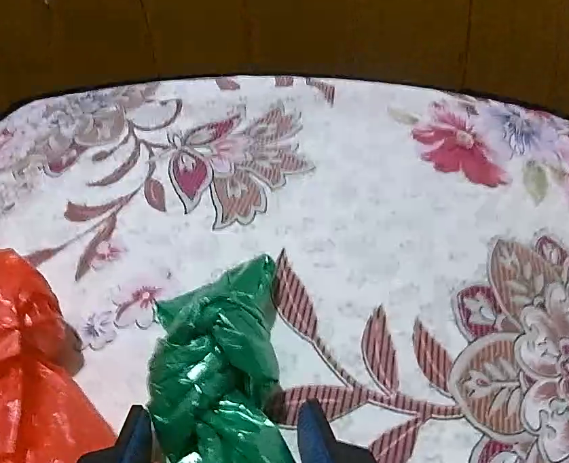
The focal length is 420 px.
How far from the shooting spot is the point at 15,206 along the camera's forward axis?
21.8cm

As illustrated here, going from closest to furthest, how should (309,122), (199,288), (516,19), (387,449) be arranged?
(387,449) < (199,288) < (309,122) < (516,19)

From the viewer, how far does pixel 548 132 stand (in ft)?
0.825

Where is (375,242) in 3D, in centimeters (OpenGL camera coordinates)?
(3.9, -0.4, -17.9)

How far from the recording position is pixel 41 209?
0.698 ft

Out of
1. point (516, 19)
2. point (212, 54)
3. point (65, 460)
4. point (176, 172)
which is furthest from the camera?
point (212, 54)

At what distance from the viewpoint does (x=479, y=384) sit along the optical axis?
127 mm

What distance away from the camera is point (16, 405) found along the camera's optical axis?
0.312 feet

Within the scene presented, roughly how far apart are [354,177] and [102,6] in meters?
1.588

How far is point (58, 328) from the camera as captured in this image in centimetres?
12.8

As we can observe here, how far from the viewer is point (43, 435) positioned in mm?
94

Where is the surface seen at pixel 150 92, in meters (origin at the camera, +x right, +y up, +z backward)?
(-0.099, 0.111, -0.303)

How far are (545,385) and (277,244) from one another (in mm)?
124

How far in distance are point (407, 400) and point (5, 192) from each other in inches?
10.25

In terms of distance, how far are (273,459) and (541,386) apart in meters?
0.103

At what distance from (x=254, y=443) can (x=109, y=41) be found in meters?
1.724

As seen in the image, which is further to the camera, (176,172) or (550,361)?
(176,172)

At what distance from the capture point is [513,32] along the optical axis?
3.952 ft

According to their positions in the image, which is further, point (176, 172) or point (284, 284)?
point (176, 172)

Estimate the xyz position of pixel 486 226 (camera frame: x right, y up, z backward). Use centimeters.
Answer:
(9.8, 0.6, -18.6)

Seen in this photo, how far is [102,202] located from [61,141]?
98mm

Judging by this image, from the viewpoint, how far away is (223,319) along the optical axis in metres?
0.114

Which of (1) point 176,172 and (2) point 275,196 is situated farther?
(1) point 176,172
